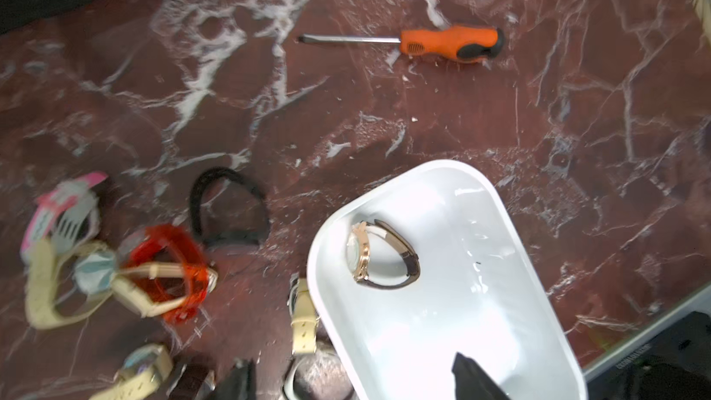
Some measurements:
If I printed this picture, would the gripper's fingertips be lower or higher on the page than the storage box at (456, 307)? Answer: lower
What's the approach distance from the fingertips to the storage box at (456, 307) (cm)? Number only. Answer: 15.0
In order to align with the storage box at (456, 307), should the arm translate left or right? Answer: right
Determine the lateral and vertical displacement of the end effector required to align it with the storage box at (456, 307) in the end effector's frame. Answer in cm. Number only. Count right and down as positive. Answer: [10.2, 12.5]
